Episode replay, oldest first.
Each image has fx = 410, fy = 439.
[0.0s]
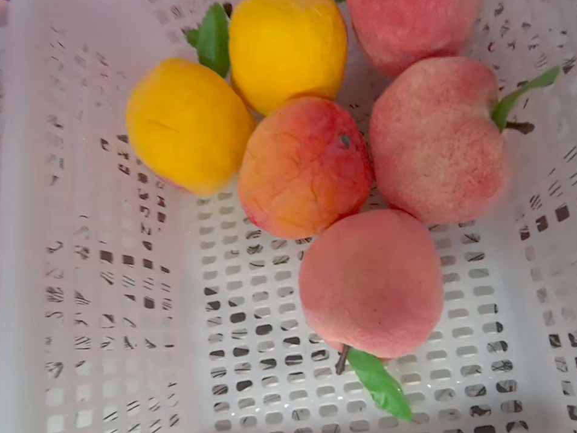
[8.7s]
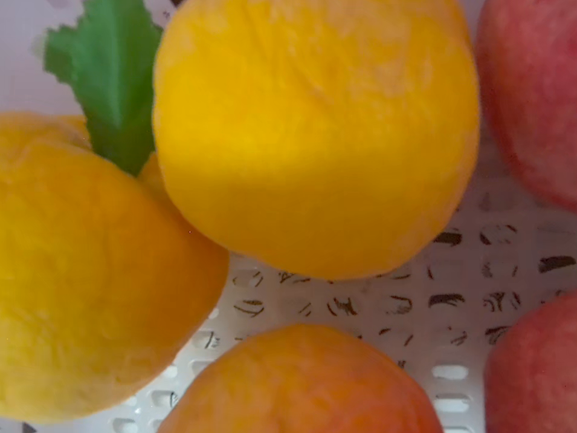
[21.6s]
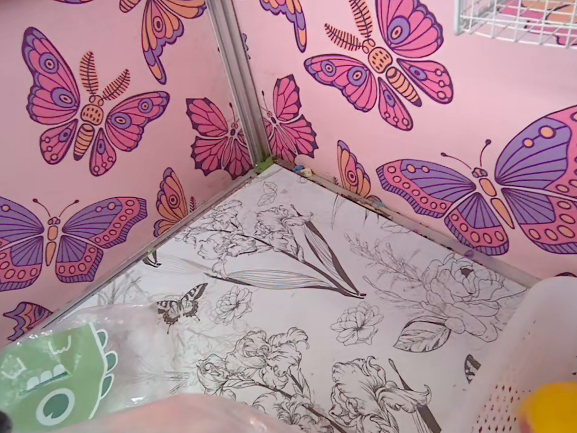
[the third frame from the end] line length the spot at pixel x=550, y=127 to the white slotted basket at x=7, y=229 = 25 cm
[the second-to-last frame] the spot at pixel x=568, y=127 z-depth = 8 cm
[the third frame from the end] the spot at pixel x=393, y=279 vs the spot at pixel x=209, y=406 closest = the spot at pixel x=393, y=279
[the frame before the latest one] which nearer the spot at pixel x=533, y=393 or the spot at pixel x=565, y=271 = the spot at pixel x=533, y=393
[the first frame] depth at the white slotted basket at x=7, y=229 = 18 cm
